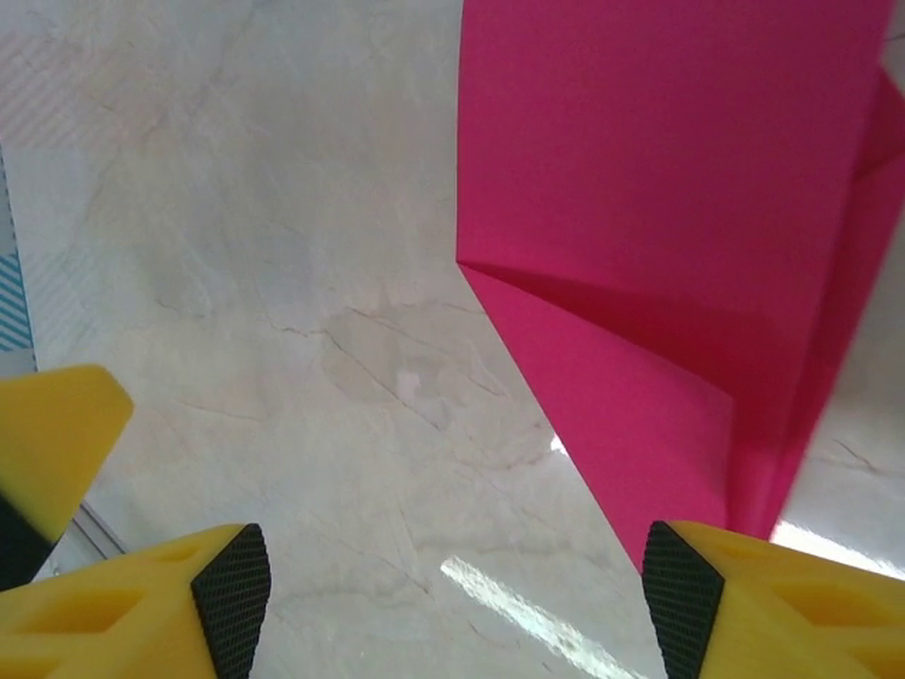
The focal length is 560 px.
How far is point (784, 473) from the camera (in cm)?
11.9
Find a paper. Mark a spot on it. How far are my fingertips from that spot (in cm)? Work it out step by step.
Where the fingertips would meet: at (454, 551), depth ~ 9.3 cm
Paper: at (668, 161), depth ~ 12.1 cm
Ahead = object depth - fingertip depth = 12.1 - 9.3 = 2.8 cm
Right of the fingertips ~ 4.7 cm
Down from the fingertips ~ -7.4 cm
Total distance = sqrt(ahead**2 + right**2 + down**2) = sqrt(2.8**2 + 4.7**2 + (-7.4)**2) = 9.2 cm
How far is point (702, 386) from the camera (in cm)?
12.4
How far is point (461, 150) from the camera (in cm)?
15.5
